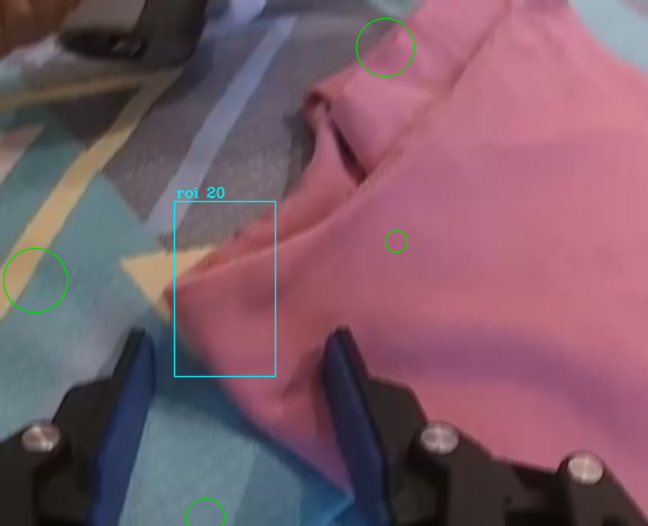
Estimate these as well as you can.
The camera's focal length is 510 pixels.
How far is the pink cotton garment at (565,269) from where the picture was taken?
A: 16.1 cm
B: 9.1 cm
A: 16.1 cm

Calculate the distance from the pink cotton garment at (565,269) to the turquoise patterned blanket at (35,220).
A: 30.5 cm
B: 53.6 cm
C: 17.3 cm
C: 17.3 cm

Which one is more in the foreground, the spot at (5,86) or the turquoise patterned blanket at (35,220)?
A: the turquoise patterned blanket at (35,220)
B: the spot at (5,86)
A: the turquoise patterned blanket at (35,220)

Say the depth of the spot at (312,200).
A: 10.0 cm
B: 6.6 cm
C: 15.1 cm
C: 15.1 cm

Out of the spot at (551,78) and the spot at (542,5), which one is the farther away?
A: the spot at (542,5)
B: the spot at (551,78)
A: the spot at (542,5)

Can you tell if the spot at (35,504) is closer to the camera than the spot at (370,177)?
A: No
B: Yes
B: Yes

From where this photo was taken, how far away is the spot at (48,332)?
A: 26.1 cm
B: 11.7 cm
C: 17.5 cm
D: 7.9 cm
B: 11.7 cm

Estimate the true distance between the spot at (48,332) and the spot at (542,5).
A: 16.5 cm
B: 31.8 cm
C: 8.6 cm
B: 31.8 cm

